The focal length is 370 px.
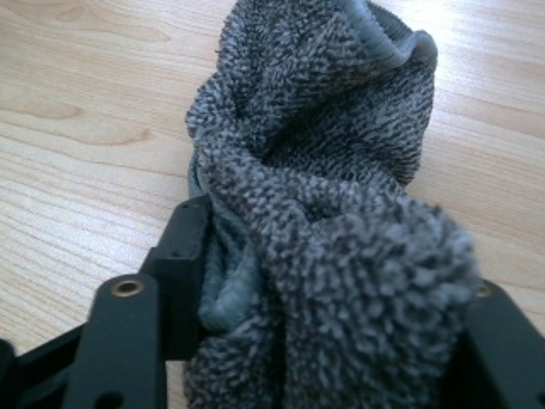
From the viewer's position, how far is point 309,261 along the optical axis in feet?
0.203

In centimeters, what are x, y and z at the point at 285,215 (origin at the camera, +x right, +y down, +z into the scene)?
(0.2, 0.2, 7.1)

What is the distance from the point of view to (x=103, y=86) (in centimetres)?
16.0

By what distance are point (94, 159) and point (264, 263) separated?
0.332ft

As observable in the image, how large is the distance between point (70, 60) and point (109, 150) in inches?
2.45

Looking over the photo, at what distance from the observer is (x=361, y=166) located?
103mm

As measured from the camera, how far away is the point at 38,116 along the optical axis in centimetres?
14.9

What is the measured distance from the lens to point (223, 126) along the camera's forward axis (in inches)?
3.61

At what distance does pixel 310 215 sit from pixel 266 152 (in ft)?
0.103

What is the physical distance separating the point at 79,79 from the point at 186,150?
2.64 inches

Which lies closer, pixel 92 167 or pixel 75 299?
pixel 75 299

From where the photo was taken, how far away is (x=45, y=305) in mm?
110

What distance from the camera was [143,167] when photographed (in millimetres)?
138

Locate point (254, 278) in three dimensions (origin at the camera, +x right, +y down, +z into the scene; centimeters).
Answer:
(-0.4, 1.5, 7.3)

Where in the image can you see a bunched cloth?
(322, 171)

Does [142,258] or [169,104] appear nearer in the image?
[142,258]

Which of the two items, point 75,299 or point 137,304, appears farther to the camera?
point 75,299

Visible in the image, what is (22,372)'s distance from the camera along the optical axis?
2.21 inches
